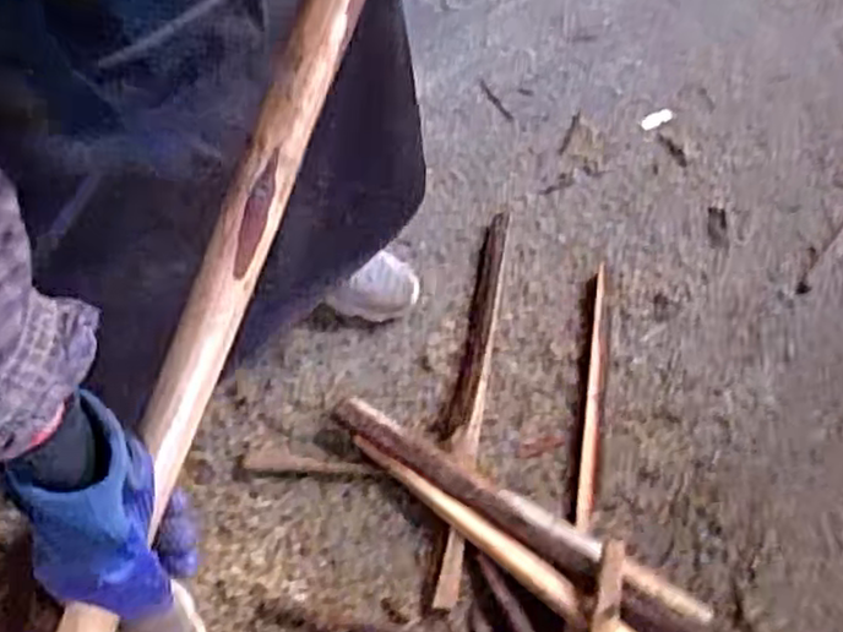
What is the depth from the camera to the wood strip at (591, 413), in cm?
101.5
